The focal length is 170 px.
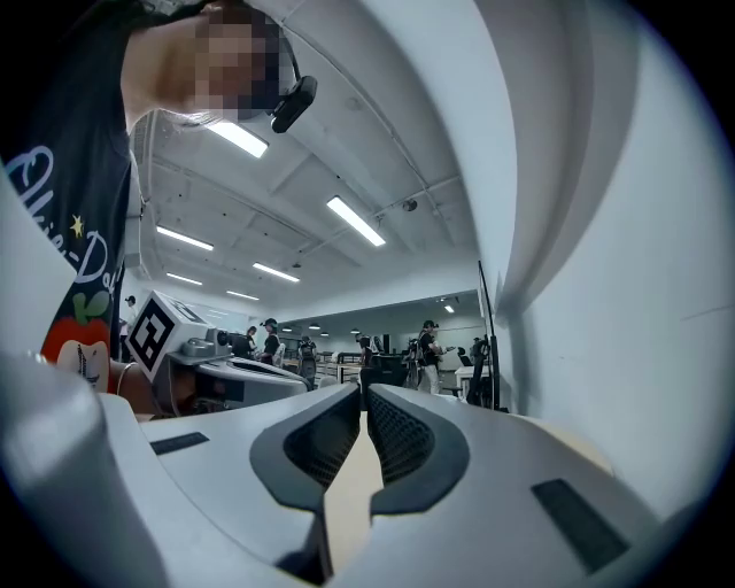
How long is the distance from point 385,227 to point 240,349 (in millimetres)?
3007

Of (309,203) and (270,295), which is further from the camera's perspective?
(270,295)

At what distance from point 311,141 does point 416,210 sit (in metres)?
1.895

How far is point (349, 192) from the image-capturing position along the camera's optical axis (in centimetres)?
253.8

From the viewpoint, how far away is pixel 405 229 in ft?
10.228

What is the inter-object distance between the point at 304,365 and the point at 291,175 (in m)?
3.501

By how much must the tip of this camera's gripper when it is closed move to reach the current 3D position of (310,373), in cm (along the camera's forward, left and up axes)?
(329.7, 112.5, -157.3)

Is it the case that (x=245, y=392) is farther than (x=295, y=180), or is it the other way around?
(x=295, y=180)

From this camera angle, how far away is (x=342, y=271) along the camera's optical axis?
5.112 meters

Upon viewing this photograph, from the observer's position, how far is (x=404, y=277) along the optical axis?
392.8 centimetres

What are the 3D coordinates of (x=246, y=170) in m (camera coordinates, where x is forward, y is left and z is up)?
(1.958, 1.771, 1.903)

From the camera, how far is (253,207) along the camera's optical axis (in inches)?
101.42

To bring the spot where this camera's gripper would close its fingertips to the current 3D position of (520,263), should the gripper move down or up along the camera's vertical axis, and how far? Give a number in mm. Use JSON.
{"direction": "up", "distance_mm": 233}

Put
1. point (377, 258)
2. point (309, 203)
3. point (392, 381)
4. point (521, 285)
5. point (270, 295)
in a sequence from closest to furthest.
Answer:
1. point (521, 285)
2. point (392, 381)
3. point (309, 203)
4. point (377, 258)
5. point (270, 295)

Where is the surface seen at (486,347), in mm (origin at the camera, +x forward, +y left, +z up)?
(1531, -1256, -519)

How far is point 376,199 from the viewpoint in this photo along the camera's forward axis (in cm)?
238.0

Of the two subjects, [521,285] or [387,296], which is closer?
[521,285]

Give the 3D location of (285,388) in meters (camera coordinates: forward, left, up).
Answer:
(0.145, 0.075, -0.087)

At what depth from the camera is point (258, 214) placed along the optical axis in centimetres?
299.9

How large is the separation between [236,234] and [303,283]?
2.926 meters

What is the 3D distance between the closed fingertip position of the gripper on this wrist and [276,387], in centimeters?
8.8

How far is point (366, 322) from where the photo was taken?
19.481 ft

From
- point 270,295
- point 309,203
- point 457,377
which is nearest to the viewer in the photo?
point 457,377

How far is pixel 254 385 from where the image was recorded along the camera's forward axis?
13.0cm

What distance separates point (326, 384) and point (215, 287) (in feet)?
19.518

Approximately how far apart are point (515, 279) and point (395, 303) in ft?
9.891

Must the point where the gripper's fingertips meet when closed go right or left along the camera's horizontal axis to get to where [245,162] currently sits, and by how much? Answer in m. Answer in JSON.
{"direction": "left", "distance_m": 1.714}
